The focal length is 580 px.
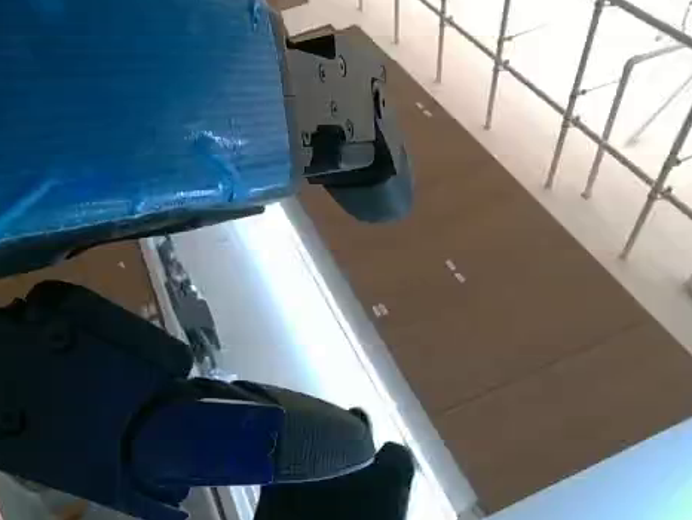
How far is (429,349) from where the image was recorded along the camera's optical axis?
2.150 m

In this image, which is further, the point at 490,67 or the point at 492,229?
the point at 490,67

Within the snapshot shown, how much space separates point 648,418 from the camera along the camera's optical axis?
1915mm

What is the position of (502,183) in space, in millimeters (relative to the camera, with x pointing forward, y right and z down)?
(2664, 687, -334)

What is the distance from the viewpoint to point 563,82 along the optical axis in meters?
3.271

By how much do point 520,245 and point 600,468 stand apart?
4.808 ft

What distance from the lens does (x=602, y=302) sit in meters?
2.219

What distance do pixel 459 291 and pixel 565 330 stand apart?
15.84 inches

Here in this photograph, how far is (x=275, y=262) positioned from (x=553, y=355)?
1.312 meters

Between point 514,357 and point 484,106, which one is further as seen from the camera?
point 484,106

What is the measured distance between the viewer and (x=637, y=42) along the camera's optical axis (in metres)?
2.906

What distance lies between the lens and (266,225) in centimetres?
291.2

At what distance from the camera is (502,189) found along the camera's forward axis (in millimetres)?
2636

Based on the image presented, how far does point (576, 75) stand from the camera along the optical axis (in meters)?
3.059

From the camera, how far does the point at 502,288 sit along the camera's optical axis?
2.288 meters

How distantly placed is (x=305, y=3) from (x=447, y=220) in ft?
9.193

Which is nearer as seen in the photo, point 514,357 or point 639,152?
point 514,357

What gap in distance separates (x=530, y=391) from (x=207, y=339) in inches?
51.73

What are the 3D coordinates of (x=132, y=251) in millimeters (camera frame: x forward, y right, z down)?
(2439, -914, -36)

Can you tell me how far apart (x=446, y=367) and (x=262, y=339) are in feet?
2.710

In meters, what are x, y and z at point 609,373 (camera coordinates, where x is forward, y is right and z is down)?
(2.025, 0.893, 0.389)
